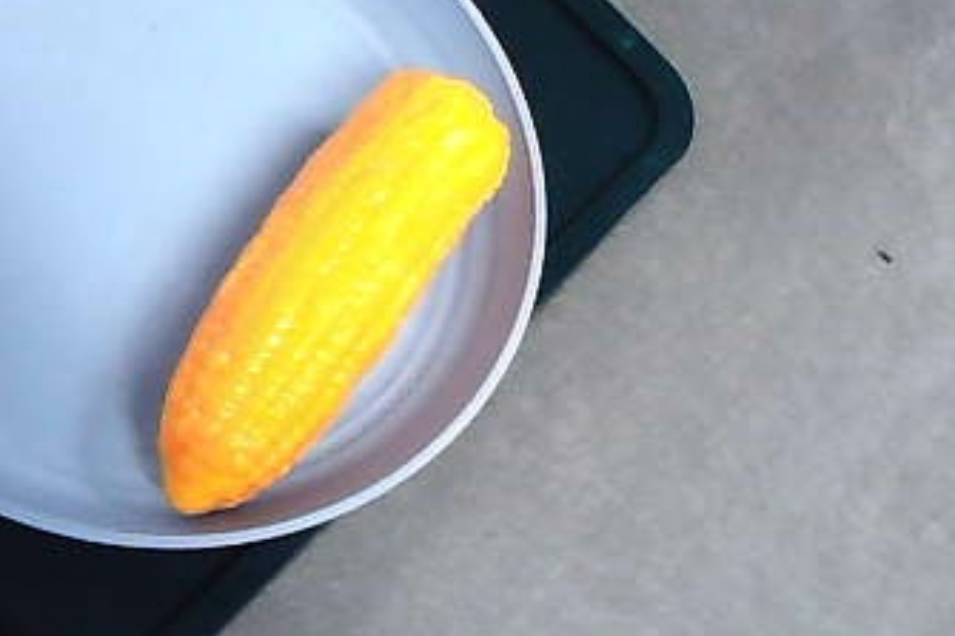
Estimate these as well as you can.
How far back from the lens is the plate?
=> It's roughly 364 mm from the lens.
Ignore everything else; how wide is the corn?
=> About 43 mm, judging by the image.
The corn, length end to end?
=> Best guess, 137 mm.
